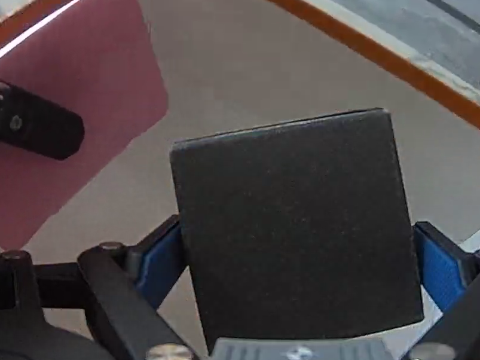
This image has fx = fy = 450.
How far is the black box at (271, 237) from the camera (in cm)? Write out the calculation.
True size ~ 6.4 cm
Opposite edges: (186, 252), (408, 215)
Size in the image = sqrt((408 - 186)**2 + (252 - 215)**2) = 225 px
Depth = focal length * true size / size in the image = 450 * 6.4 / 225 = 12.8 cm
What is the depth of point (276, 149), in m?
0.128
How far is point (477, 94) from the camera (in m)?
0.445
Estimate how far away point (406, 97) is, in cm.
25.8
